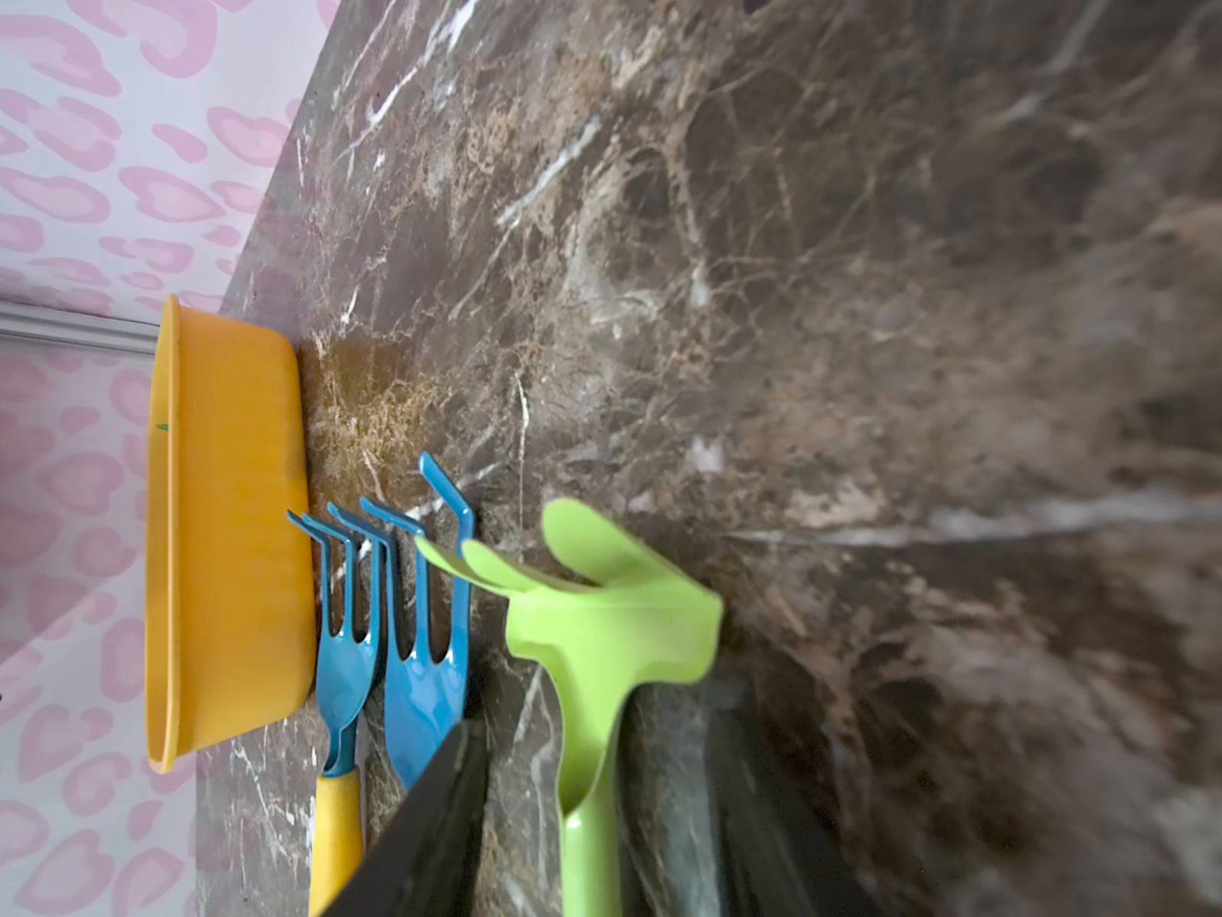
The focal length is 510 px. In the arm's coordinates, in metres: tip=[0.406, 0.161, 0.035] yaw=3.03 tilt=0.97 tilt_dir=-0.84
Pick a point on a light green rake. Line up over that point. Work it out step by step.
Light green rake: pixel (609, 626)
Spot straight below the gripper: (681, 727)
Offset right in the picture ≈ -0.015 m
Offset up in the picture ≈ 0.018 m
Picture right, in the arm's axes = (cos(yaw), sin(yaw)) = (cos(3.03), sin(3.03)) = (-0.994, 0.111)
Picture up, in the arm's axes = (-sin(yaw), cos(yaw)) = (-0.111, -0.994)
Move = offset right · picture right + offset up · picture up = -0.015 · (-0.994, 0.111) + 0.018 · (-0.111, -0.994) = (0.013, -0.020) m
New position = tip + move = (0.406, 0.161) + (0.013, -0.020) = (0.419, 0.141) m
Length of the move = √(0.013² + (-0.020)²) = 0.024 m
Lined up before the move (within 0.02 m)? 0.024 ≥ 0.02, so no
